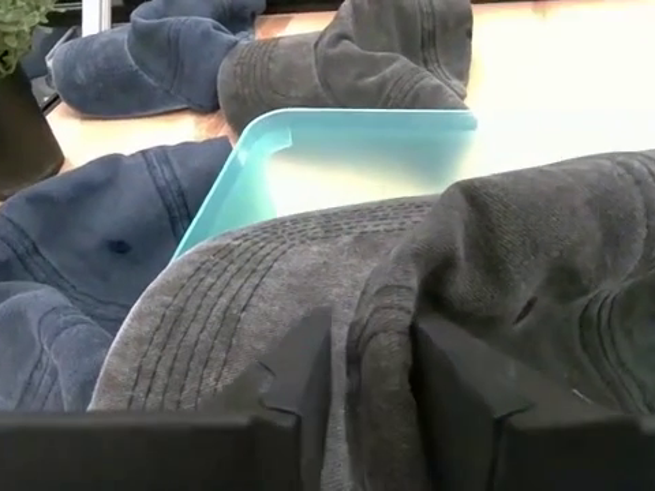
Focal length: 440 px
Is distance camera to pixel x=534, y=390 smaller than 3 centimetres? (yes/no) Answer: No.
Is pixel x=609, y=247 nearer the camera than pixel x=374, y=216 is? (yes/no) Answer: Yes.
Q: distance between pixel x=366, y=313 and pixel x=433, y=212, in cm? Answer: Best guess: 3.1 centimetres.
